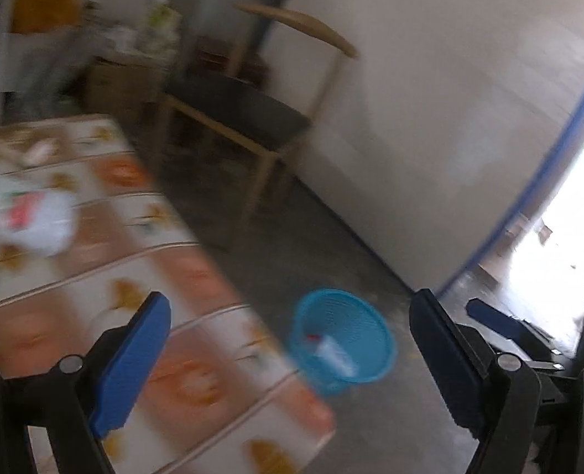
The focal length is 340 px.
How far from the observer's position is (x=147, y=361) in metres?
0.092

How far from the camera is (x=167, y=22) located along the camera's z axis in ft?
4.583

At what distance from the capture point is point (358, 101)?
1.312 m

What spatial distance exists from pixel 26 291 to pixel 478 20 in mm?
1428

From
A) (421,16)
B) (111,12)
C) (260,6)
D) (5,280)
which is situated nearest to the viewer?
(5,280)

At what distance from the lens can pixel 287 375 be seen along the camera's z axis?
324 millimetres

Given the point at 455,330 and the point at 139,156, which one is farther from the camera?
the point at 139,156

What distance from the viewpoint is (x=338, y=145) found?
1416mm

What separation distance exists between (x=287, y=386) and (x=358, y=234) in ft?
3.834

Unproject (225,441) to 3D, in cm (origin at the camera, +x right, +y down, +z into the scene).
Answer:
(-5.2, 16.5, 23.3)

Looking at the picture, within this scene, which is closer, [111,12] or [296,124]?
[296,124]

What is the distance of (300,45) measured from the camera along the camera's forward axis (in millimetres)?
1461

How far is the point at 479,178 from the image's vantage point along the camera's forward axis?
3.474 feet

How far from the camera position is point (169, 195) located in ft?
3.827

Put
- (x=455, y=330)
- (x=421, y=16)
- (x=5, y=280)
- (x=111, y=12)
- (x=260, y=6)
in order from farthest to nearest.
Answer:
(x=111, y=12)
(x=421, y=16)
(x=260, y=6)
(x=5, y=280)
(x=455, y=330)

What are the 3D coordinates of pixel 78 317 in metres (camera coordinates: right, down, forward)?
(-0.190, 0.076, 0.256)

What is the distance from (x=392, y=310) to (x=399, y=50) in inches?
39.61

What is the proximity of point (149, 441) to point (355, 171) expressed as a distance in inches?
51.42

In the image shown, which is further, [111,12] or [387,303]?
[111,12]

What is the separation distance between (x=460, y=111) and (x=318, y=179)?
696 millimetres

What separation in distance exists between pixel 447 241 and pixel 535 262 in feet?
5.575

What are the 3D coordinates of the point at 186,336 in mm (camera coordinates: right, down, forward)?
(-96, 93, 294)

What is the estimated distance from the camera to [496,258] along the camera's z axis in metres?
1.798
